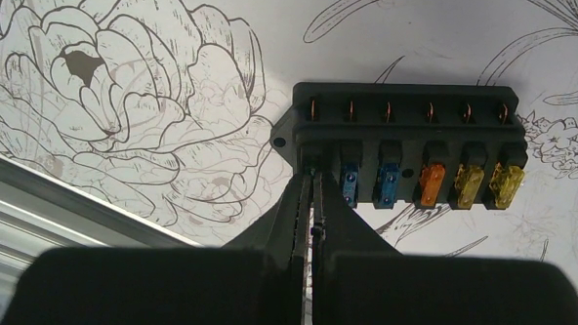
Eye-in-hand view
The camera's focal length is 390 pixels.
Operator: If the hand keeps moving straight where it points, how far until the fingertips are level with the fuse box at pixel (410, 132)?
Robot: Something like 1.4 cm.
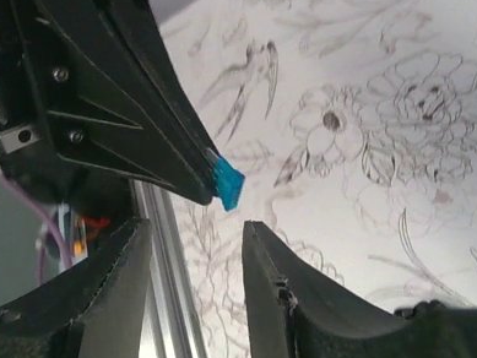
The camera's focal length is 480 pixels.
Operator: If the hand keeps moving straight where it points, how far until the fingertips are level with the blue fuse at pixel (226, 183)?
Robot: Something like 2.6 cm.
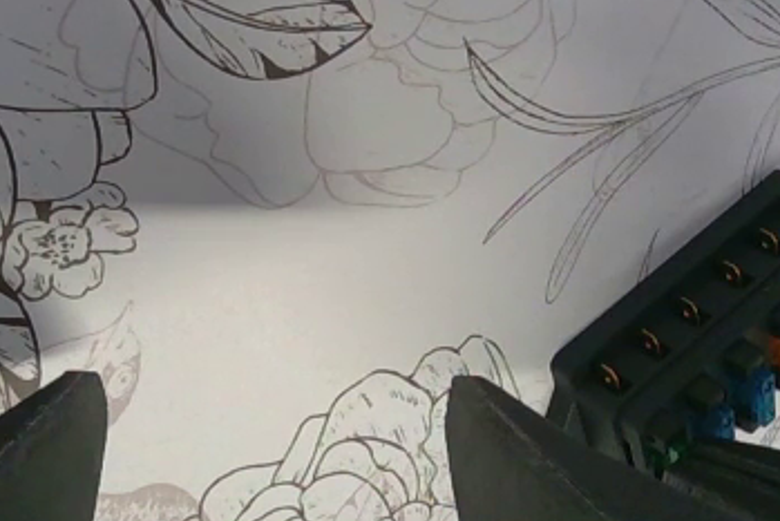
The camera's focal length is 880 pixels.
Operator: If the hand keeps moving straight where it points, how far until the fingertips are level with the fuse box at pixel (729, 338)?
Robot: Something like 5.5 cm.
